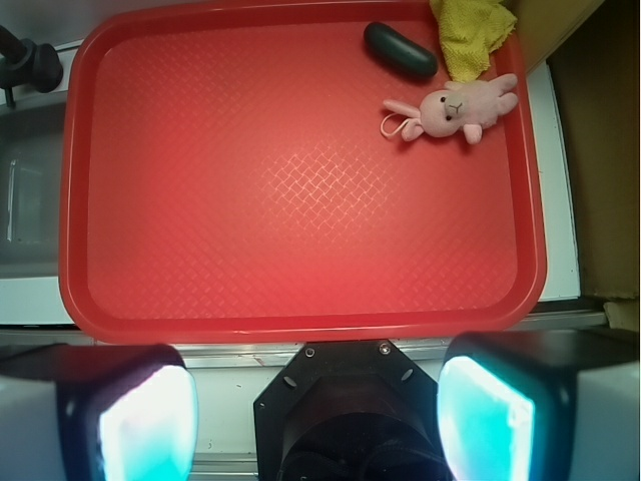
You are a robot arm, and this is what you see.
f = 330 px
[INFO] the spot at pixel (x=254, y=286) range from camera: 11 inches
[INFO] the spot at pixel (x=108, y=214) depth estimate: 12 inches
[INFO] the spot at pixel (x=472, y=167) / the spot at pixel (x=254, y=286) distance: 9 inches
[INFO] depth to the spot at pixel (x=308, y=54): 12 inches
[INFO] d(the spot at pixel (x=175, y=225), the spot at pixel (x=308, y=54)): 8 inches
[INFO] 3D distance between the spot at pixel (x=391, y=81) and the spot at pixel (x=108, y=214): 11 inches
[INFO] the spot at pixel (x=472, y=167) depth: 11 inches
